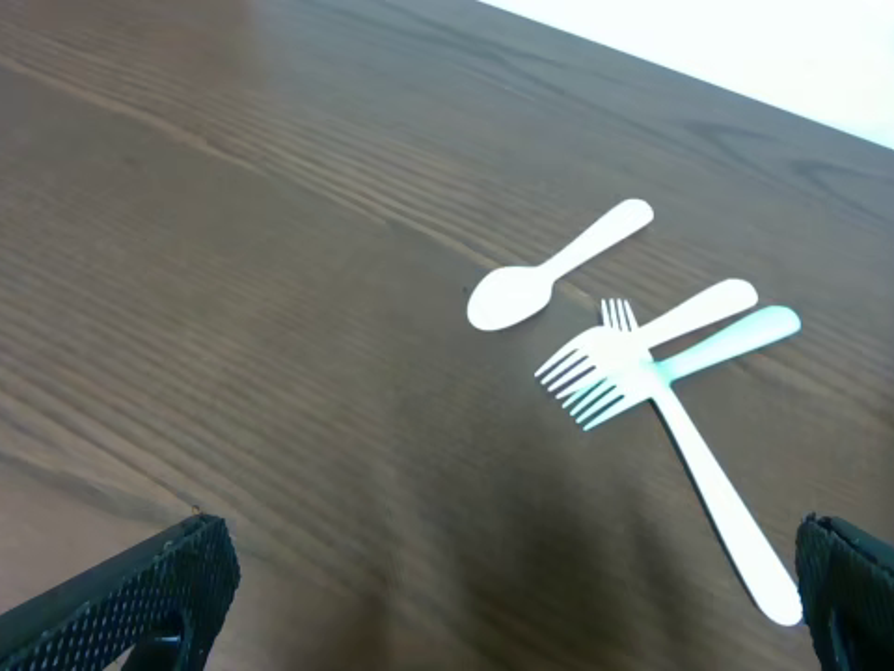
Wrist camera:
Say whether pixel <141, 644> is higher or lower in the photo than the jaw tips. Lower.
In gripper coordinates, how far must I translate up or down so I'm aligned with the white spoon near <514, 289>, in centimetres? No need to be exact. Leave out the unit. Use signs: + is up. -4
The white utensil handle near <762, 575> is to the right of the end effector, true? Yes.
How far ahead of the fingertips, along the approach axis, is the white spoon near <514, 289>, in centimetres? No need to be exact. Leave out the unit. 22
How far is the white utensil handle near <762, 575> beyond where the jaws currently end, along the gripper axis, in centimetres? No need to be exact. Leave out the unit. 10
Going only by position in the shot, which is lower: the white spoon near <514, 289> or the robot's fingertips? The robot's fingertips.
